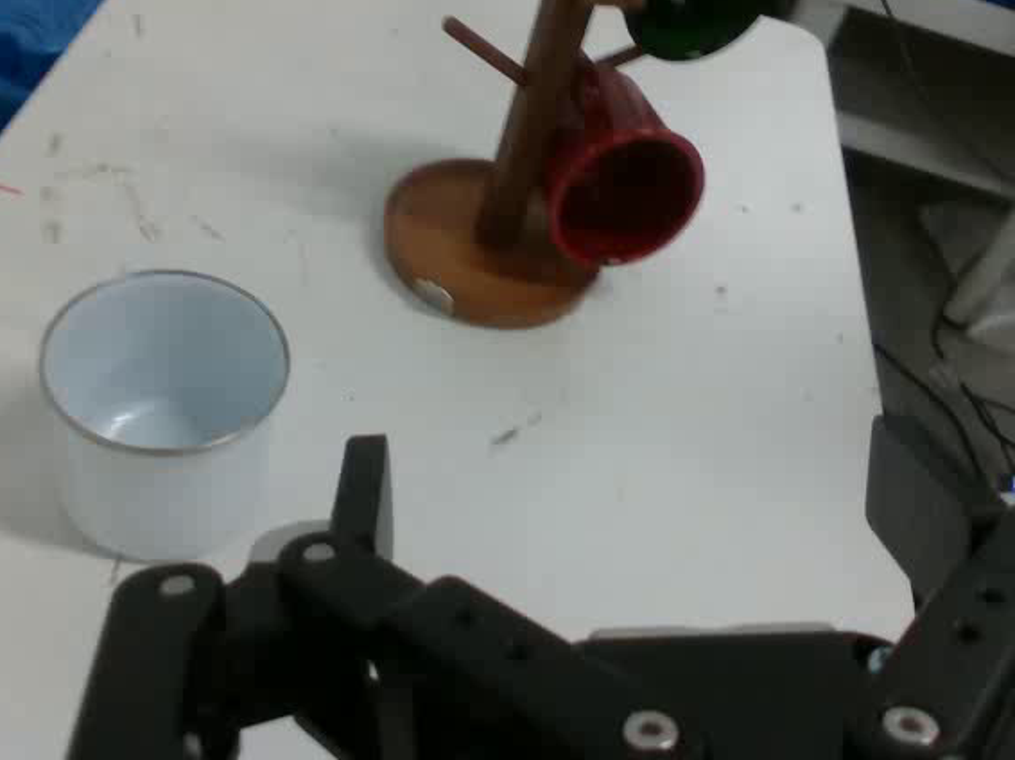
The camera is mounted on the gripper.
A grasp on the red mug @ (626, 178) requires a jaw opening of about 0.095 m.
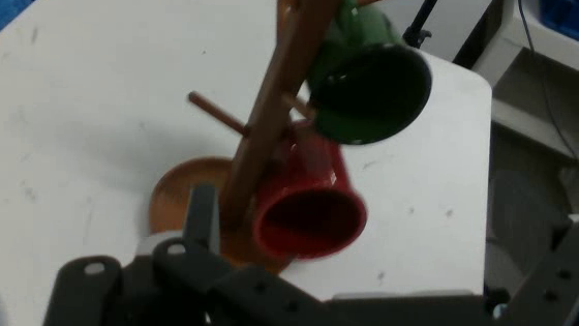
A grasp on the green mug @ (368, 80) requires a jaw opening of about 0.087 m.
